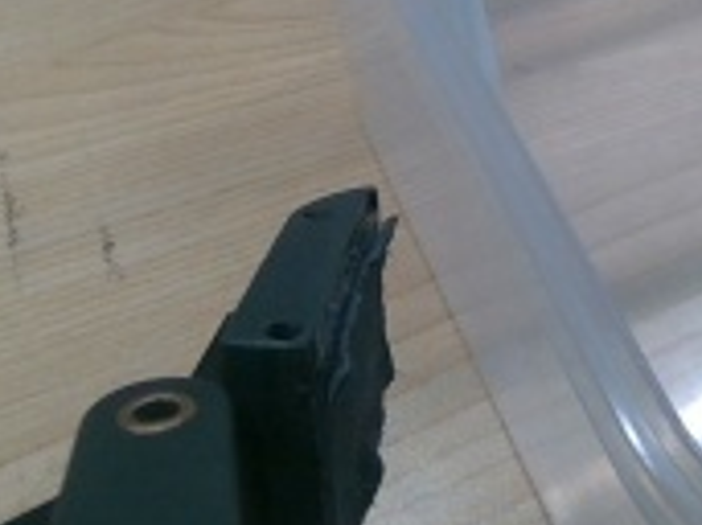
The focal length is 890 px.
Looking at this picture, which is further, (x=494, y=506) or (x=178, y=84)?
(x=178, y=84)

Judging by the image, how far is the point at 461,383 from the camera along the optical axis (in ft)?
0.63

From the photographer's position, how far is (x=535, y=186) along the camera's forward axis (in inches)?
3.73

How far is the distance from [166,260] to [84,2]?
0.09 meters

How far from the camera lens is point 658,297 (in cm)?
19.6

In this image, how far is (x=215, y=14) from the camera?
0.826 feet

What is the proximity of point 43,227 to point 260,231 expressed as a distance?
0.05m

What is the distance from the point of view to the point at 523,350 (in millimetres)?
191

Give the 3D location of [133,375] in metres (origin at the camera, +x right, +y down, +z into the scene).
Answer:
(-0.046, 0.024, 0.203)

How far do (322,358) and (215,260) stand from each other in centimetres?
14.1

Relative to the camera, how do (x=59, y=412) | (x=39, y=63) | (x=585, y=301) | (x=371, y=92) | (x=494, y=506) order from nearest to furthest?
1. (x=585, y=301)
2. (x=494, y=506)
3. (x=59, y=412)
4. (x=371, y=92)
5. (x=39, y=63)

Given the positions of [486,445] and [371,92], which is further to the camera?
[371,92]

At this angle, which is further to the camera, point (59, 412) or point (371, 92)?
point (371, 92)

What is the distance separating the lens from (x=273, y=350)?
7.5 centimetres

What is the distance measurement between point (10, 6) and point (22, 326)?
102 millimetres

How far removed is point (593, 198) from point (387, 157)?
0.167ft

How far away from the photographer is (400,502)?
7.21 inches

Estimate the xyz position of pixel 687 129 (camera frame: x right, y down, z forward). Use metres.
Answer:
(0.086, -0.034, 0.216)

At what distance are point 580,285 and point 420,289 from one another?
0.12 metres

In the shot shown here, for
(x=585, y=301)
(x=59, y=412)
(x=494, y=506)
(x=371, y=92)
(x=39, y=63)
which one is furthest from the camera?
(x=39, y=63)

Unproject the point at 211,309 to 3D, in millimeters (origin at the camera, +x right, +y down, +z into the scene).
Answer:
(-31, 10, 209)

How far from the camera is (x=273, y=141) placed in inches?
9.01

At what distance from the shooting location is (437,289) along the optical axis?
0.672 ft
